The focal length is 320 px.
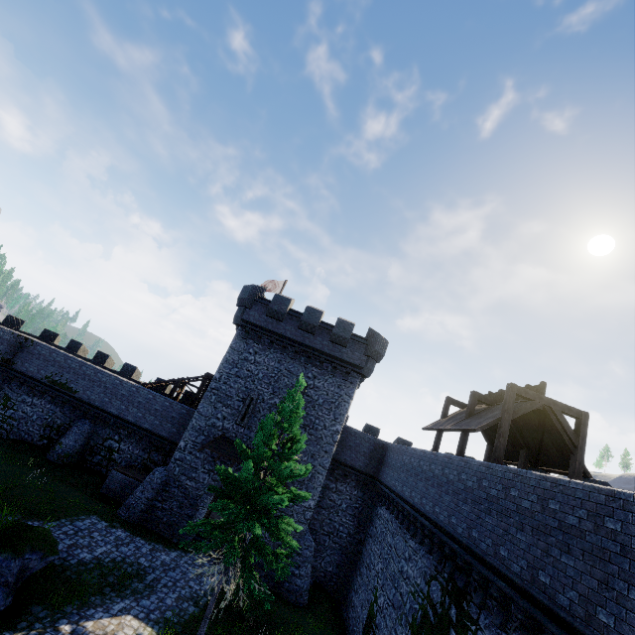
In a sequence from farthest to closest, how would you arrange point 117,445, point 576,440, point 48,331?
point 48,331
point 117,445
point 576,440

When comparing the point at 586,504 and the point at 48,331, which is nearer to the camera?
the point at 586,504

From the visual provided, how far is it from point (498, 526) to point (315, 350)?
15.6 metres

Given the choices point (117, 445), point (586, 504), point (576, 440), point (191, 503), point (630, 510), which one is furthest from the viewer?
point (117, 445)

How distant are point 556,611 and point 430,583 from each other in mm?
7129

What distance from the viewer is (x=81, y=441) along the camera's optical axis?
23.8 m

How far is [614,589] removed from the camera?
551 cm

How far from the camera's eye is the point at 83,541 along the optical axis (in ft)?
50.4

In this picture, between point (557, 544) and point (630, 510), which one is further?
point (557, 544)

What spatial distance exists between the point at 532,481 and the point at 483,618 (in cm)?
421

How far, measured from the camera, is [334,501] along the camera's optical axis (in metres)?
23.0

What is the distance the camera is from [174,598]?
14117 millimetres

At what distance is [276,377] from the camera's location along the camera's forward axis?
22.9 meters

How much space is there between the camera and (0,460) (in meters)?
19.7

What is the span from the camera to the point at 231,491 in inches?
532

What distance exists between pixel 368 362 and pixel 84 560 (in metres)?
18.2

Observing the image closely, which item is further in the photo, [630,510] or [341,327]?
[341,327]

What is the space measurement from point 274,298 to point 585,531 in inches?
797

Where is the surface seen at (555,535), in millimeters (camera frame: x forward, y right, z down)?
(7047, 5274, 4834)

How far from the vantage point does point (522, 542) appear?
786 cm

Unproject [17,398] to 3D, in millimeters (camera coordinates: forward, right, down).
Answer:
(25281, -23899, 6439)

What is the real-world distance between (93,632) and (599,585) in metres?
14.9

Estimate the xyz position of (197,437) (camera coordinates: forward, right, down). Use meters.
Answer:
(21.44, -8.07, 8.07)
